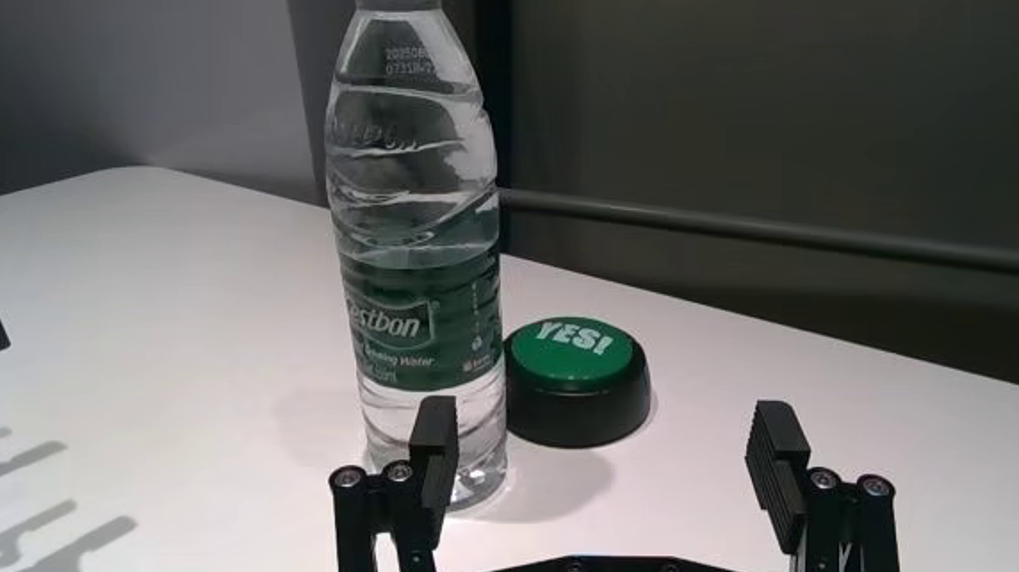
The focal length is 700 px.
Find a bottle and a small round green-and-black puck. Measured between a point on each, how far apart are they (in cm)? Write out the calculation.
Bottle: at (408, 141), depth ≈ 22.1 cm
Small round green-and-black puck: at (576, 369), depth ≈ 35.0 cm
Offset across the image ≈ 9.7 cm
Depth offset = 35.0 - 22.1 = 12.9 cm
Distance = √(offset across the image² + depth offset²) = √(9.7² + 12.9²) = 16.1 cm
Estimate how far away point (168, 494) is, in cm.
31.6
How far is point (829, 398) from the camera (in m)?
0.40
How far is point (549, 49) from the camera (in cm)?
92.1
